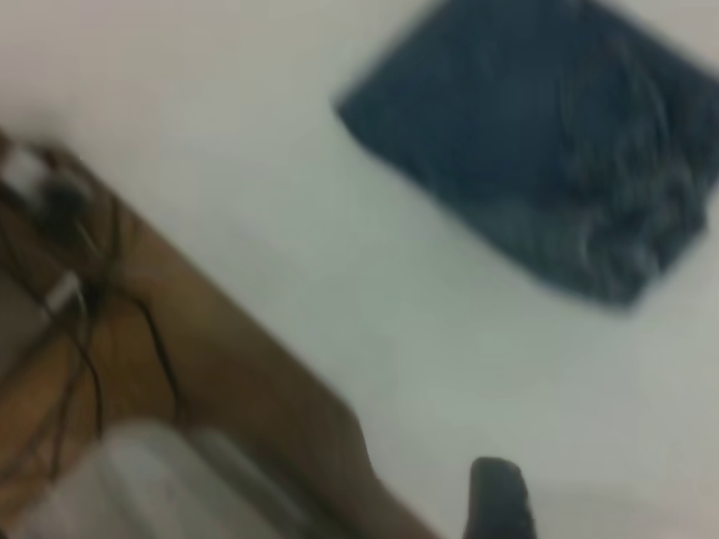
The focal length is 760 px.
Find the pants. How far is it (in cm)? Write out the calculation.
Location: (548, 137)
Opposite edges: (403, 40), (706, 222)
Size in the image = sqrt((706 - 403)^2 + (222 - 40)^2) = 353 px
True size ≈ 25.0 cm
Distance from the camera = focal length * true size / size in the image = 760 * 25.0 / 353 = 53.8 cm
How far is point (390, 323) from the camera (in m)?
0.526
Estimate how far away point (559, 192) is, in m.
0.494
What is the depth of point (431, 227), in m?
0.537
